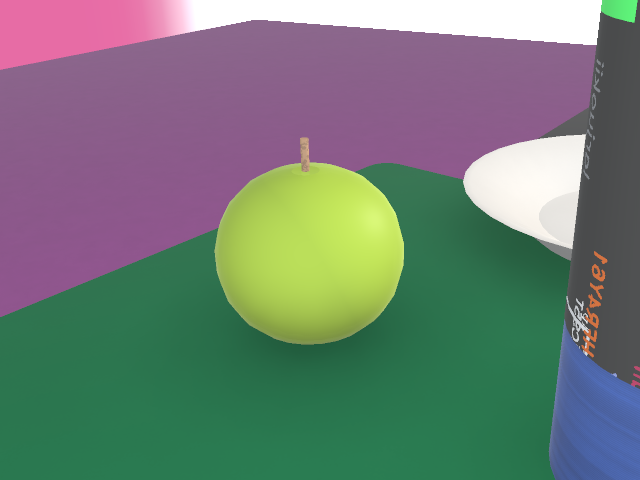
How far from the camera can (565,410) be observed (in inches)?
6.56

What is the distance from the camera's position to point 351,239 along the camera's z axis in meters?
0.206

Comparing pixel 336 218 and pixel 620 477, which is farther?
pixel 336 218

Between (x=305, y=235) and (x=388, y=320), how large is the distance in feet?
0.191

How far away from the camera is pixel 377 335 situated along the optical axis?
0.238 m

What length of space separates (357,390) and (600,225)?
0.095 metres

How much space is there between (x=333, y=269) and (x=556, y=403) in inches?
2.70

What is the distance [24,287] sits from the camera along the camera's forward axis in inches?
72.28

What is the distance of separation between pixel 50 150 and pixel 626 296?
302.3cm

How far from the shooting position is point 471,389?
0.210m

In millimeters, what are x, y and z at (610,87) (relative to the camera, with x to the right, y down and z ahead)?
(54, -28, 134)

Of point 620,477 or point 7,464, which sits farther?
point 7,464

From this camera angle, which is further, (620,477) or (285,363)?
(285,363)

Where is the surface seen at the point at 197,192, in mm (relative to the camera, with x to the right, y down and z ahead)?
(-408, -158, 2411)

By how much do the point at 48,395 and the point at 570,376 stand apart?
5.81 inches

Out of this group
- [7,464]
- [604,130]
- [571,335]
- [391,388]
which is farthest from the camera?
[391,388]

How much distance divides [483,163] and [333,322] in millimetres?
149

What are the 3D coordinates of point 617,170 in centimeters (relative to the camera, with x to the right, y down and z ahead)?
(5.5, -1.3, 13.5)

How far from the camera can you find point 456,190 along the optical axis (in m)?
0.355

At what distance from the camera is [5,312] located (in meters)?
1.723

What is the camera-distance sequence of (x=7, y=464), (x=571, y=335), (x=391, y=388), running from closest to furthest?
(x=571, y=335)
(x=7, y=464)
(x=391, y=388)

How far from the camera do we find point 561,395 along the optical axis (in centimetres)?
16.9

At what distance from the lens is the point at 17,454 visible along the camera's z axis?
0.630ft
